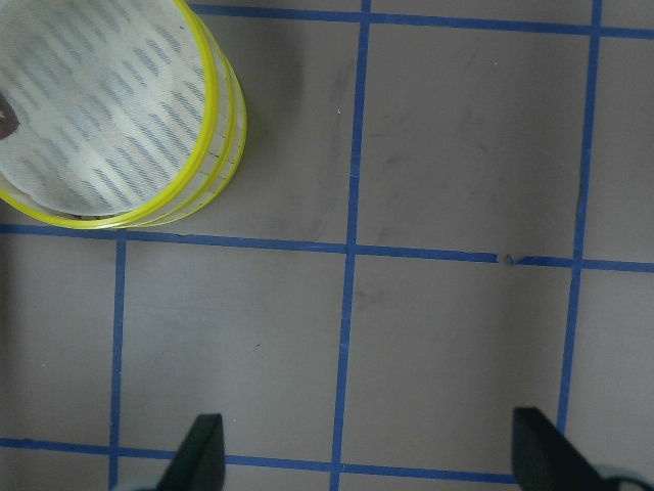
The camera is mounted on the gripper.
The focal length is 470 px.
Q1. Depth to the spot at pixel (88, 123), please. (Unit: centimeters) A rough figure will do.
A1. It's 41 cm away.

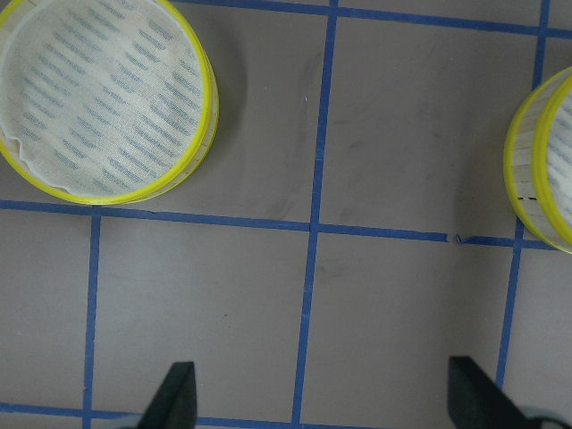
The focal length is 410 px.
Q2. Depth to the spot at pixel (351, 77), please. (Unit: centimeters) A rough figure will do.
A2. It's 46 cm away.

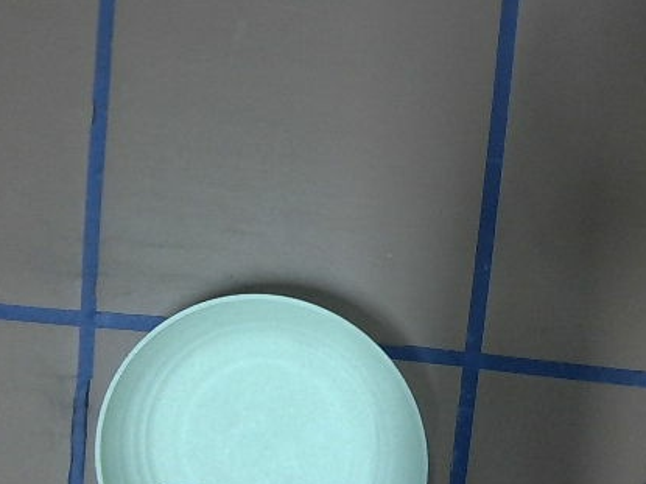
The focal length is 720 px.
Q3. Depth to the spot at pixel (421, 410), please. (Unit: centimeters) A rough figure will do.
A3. It's 45 cm away.

